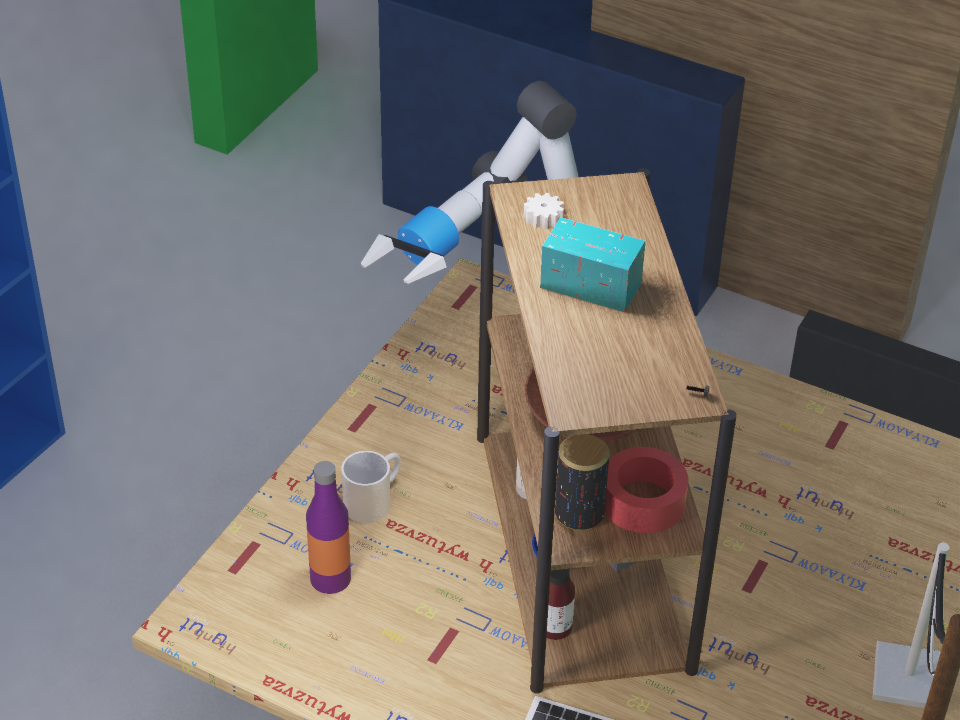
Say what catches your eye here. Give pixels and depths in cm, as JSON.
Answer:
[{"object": "mug", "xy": [368, 485], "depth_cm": 283.6}, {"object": "gear", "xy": [543, 210], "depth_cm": 260.9}]

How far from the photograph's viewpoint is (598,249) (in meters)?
2.47

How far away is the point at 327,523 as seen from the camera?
8.828ft

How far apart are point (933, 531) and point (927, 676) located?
292 mm

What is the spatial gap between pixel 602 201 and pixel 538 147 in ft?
0.64

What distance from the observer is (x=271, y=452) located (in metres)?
4.19

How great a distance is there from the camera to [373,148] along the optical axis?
500.2 centimetres

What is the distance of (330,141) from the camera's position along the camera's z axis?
502.1 cm

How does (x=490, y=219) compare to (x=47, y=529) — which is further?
(x=47, y=529)

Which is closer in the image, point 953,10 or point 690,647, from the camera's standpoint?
point 690,647

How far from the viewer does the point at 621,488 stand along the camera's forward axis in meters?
2.53

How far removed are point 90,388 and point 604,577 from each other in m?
1.87

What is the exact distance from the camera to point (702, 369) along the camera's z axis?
2.41 metres

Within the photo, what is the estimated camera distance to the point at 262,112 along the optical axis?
16.581ft

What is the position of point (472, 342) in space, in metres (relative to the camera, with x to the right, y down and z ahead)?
(-0.012, -0.029, 3.191)

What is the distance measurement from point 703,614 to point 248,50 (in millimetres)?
2696

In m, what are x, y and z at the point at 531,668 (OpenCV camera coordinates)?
(0.071, 0.424, 2.637)

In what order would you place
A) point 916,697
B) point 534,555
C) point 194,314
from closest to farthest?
point 916,697, point 534,555, point 194,314
